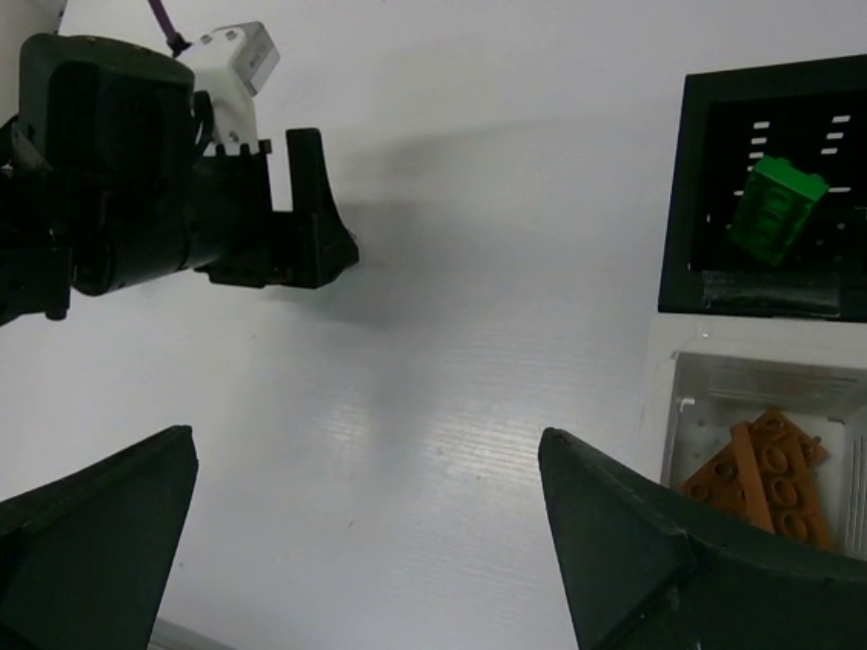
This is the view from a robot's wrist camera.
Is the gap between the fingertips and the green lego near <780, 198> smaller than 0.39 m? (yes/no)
Yes
